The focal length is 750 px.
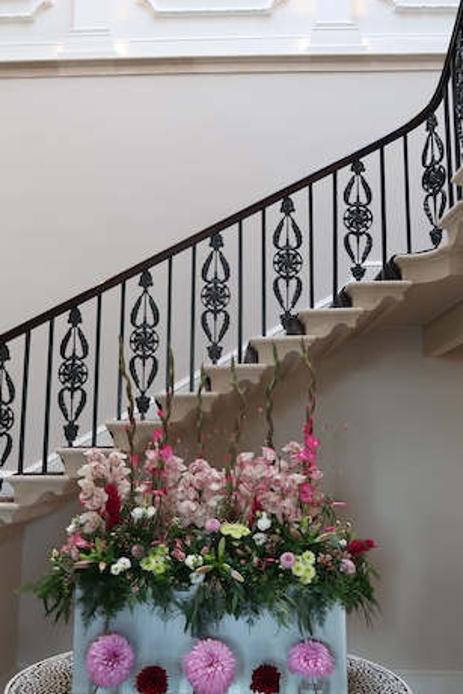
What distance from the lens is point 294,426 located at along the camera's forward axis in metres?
5.20

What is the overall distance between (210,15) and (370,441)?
12.1 ft

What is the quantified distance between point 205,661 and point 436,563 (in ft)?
11.2

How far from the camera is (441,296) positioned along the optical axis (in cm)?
449

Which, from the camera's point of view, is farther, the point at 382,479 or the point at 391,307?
the point at 382,479

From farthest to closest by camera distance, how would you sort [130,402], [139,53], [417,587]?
[139,53], [417,587], [130,402]

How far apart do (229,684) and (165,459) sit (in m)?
0.67

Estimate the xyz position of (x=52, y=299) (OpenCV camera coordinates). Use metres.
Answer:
(-1.34, -0.36, 5.53)

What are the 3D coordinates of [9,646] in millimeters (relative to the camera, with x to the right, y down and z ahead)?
(-1421, 1918, 4728)

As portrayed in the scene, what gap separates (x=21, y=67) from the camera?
591cm

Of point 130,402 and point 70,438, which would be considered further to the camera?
point 70,438

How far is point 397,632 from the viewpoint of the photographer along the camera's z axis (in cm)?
507

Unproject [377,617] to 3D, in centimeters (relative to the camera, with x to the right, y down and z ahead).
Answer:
(98, 181, 507)

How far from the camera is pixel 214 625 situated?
2.28 metres

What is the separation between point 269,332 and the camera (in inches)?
210

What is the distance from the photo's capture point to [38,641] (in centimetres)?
493

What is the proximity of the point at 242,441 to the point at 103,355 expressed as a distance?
3.90 ft

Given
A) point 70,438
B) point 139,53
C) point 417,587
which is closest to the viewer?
point 70,438

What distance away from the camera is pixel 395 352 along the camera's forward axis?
531cm

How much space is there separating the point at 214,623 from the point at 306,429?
67cm

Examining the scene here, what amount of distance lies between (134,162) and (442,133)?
230cm

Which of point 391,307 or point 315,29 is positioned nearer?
point 391,307

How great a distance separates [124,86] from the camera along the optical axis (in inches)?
232
